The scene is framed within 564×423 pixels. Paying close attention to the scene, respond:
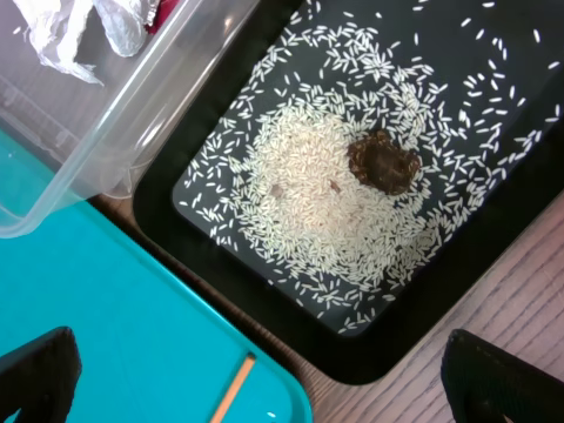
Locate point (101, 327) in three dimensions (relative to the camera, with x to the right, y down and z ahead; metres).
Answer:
(-0.137, 0.088, 0.281)

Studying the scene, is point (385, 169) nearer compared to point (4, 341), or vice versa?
point (385, 169)

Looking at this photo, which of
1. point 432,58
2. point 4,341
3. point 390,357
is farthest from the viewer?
point 4,341

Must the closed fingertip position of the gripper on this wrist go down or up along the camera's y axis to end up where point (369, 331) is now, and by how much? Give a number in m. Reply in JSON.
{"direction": "down", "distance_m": 0.048}

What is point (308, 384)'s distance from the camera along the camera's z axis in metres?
0.277

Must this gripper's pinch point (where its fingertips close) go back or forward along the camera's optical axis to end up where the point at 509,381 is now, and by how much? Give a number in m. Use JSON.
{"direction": "back", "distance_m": 0.021}

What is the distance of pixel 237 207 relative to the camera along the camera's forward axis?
10.24 inches

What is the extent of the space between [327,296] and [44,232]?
212 millimetres

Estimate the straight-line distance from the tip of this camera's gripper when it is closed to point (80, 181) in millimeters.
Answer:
131

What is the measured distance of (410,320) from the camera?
0.253 m

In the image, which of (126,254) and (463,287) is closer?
(463,287)

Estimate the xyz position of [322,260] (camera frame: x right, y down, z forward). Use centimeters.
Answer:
(2.7, 3.3, 26.0)

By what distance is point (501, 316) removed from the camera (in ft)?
0.852

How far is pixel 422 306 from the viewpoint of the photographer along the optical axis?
0.251m

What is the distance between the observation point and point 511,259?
0.828 feet

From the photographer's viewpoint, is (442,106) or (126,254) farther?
(126,254)

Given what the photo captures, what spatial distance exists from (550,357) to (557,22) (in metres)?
0.209

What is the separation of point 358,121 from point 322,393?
19.2 cm

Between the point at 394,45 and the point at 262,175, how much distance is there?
114mm

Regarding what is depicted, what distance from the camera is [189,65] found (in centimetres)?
21.4

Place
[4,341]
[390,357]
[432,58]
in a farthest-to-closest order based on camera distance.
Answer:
[4,341], [390,357], [432,58]

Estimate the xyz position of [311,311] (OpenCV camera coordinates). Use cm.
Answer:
(2.1, 7.0, 26.8)

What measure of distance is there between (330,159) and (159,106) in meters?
0.110

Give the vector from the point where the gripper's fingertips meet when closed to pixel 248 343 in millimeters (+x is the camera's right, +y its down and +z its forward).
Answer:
(-18, 58, 170)

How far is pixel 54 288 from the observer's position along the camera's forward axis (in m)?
0.278

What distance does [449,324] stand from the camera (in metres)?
0.263

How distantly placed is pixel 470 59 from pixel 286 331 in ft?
0.678
